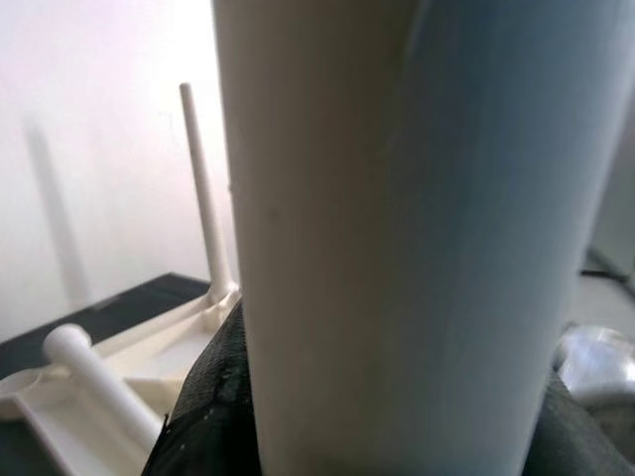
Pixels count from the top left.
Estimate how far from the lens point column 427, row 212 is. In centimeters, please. 4.4cm
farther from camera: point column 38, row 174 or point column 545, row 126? Point column 38, row 174
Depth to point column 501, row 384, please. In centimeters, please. 5.7cm
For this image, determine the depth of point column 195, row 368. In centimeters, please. 7.5cm
